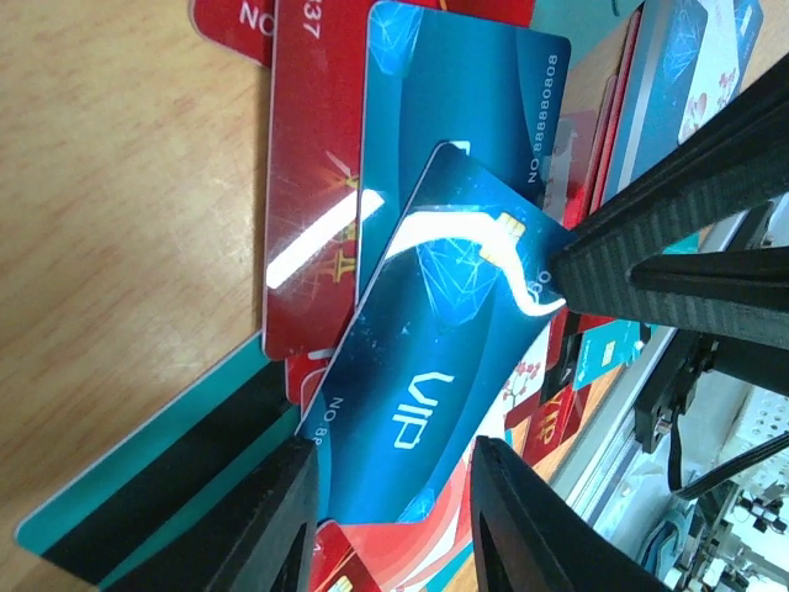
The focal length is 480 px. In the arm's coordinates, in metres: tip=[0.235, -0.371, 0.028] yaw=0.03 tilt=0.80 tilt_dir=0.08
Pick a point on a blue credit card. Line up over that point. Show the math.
Blue credit card: at (459, 301)
Where the gripper would land: (356, 436)
Error right in the image ≈ 0.027 m
Error up in the image ≈ 0.025 m
Image right, in the arm's axes = (cos(yaw), sin(yaw)) = (cos(0.03), sin(0.03)) = (1.000, 0.030)
Image up, in the arm's axes = (-sin(yaw), cos(yaw)) = (-0.030, 1.000)
Move = error right × image right + error up × image up = 0.027 × (1.000, 0.030) + 0.025 × (-0.030, 1.000) = (0.026, 0.026) m
Goal = tip + move = (0.235, -0.371) + (0.026, 0.026) = (0.261, -0.345) m
Length of the move = √(0.026² + 0.026²) = 0.037 m
Lined up before the move (within 0.02 m)? 0.037 ≥ 0.02, so no
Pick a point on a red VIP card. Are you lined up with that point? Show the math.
Red VIP card: at (239, 25)
Where the gripper would land: (356, 436)
Error right in the image ≈ -0.016 m
Error up in the image ≈ 0.077 m
Image right, in the arm's axes = (cos(yaw), sin(yaw)) = (cos(0.03), sin(0.03)) = (1.000, 0.030)
Image up, in the arm's axes = (-sin(yaw), cos(yaw)) = (-0.030, 1.000)
Move = error right × image right + error up × image up = -0.016 × (1.000, 0.030) + 0.077 × (-0.030, 1.000) = (-0.018, 0.077) m
Goal = tip + move = (0.235, -0.371) + (-0.018, 0.077) = (0.217, -0.294) m
Length of the move = √((-0.018)² + 0.077²) = 0.079 m
Lined up (within 0.02 m)? 0.079 ≥ 0.02, so no
